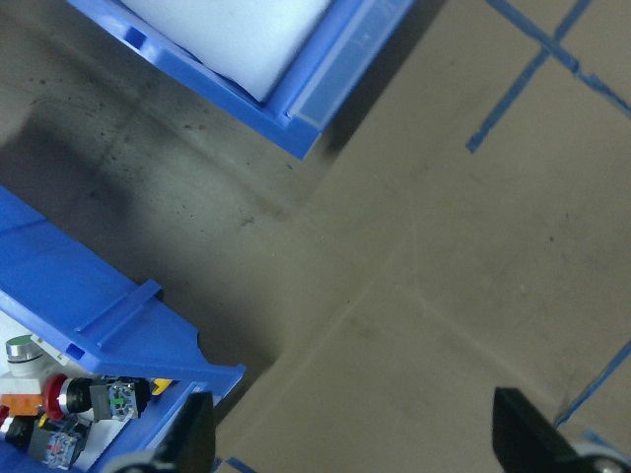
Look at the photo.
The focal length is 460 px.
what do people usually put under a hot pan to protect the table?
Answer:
a trivet
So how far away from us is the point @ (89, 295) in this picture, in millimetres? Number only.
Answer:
347
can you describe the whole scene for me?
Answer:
two blue plastic bins sit on a tan surface marked with blue lines, one at the top holding something white and one at the lower left holding small parts that look like push buttons or switches. black gripper tips show along the bottom edge, and shadows fall around the bins.
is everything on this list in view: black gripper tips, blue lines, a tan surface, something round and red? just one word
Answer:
yes
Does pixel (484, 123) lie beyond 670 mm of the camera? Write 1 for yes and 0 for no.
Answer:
0
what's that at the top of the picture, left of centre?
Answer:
it's a blue plastic bin with something white inside.
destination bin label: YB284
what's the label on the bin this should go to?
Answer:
the destination bin label is YB284.
